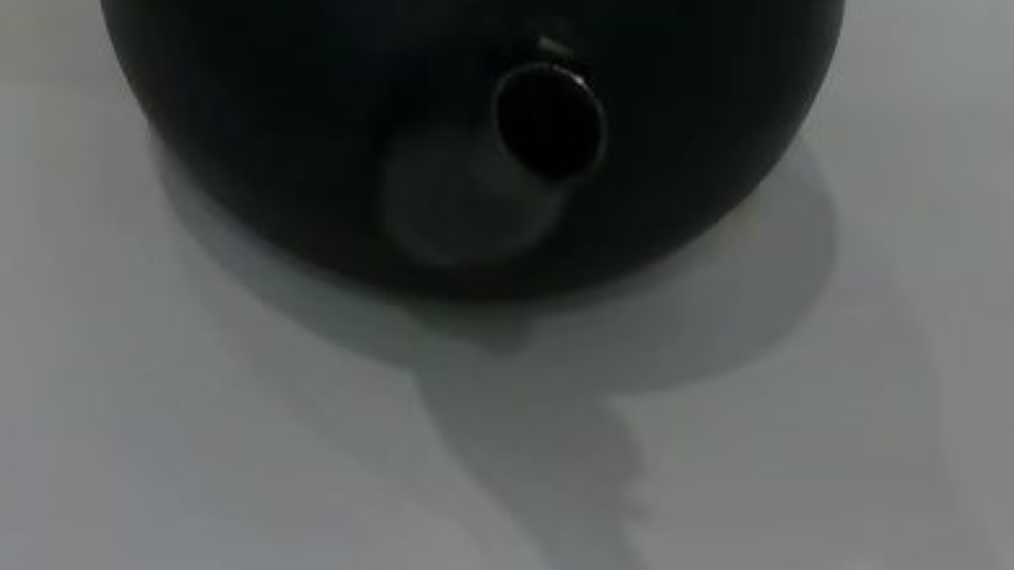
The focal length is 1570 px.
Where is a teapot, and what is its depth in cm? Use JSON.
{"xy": [481, 32], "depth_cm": 22.9}
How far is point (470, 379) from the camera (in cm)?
28.0
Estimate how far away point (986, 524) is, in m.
0.28
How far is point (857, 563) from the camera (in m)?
0.27
